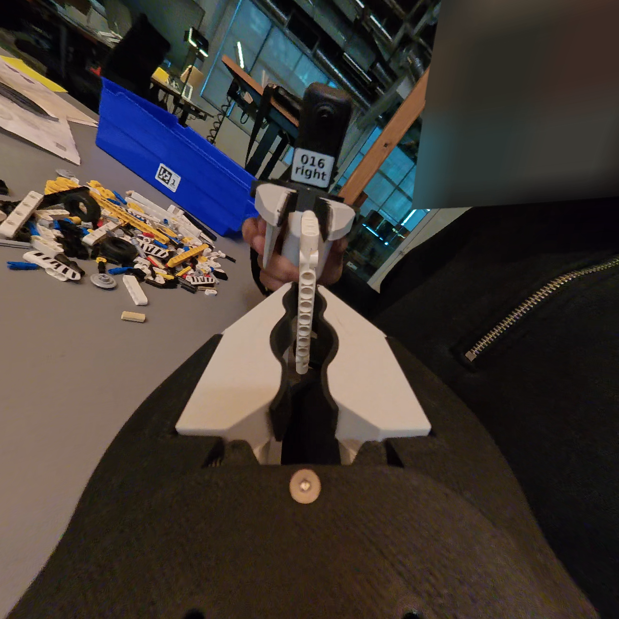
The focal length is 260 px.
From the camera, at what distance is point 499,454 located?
6.0 cm

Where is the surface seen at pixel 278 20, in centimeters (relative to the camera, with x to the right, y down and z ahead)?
(-54.1, -502.9, 451.9)

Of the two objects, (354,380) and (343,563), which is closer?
(343,563)

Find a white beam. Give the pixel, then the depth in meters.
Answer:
(305, 321), 0.128 meters

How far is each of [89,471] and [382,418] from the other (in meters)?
0.162

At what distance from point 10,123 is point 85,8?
22.096 ft

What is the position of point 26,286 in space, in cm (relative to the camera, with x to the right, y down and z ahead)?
(-20.8, -1.7, 19.1)

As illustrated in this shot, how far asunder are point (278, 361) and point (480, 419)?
154mm

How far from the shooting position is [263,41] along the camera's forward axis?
4994 mm

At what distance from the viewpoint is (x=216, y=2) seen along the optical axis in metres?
4.665

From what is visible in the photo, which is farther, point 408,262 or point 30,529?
point 408,262

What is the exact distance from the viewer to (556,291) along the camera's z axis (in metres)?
0.172

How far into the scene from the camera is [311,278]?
11.8 cm

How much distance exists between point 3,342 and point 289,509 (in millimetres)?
212

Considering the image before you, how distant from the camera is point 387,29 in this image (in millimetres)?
3318

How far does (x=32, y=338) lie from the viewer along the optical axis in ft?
0.550

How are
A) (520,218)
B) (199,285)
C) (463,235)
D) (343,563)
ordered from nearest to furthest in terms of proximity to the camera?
(343,563), (520,218), (463,235), (199,285)

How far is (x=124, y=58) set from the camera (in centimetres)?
171.0
